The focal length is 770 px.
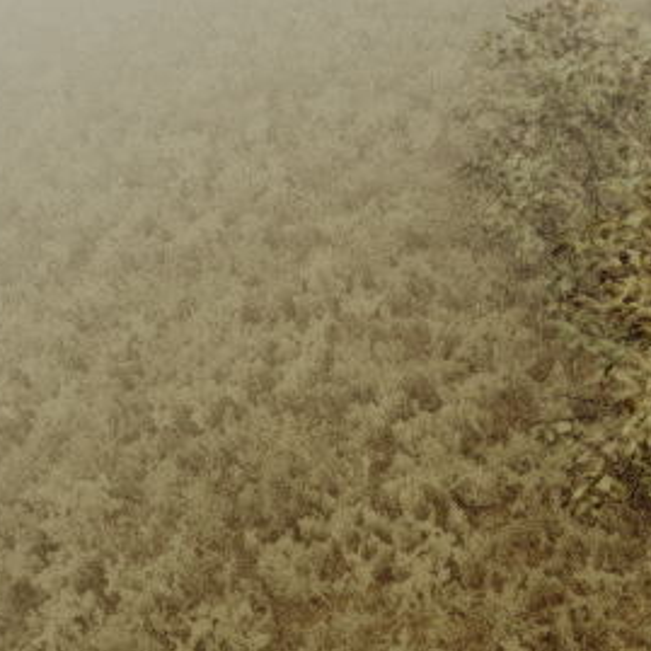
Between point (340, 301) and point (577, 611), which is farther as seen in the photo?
point (340, 301)

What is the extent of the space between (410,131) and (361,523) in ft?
17.4

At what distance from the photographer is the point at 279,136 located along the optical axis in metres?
10.6

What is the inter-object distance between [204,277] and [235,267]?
509mm

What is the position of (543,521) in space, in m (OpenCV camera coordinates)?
(1.57, 1.40, 5.95)

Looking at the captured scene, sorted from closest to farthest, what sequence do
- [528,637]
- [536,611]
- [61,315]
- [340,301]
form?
[528,637] → [536,611] → [340,301] → [61,315]

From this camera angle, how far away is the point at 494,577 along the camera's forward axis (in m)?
5.76

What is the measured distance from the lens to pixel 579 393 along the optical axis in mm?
6546

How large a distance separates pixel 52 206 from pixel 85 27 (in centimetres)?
686

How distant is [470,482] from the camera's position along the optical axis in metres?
6.19

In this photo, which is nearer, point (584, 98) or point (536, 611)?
point (536, 611)

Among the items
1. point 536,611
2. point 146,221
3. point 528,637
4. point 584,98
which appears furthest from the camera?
point 146,221

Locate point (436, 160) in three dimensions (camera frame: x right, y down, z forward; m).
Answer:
(1.36, -2.09, 9.64)

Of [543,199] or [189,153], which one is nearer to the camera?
[543,199]

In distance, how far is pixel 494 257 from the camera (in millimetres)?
7553

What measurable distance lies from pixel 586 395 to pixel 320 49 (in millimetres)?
7751

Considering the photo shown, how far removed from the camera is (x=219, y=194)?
9793 mm

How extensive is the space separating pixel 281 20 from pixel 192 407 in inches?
342

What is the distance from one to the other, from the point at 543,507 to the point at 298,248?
4.29m

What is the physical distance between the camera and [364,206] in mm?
9043

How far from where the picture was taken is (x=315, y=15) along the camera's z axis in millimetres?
12563

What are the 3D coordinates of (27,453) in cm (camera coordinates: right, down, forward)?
(-282, 118, 723)

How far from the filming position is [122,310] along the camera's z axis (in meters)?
8.64
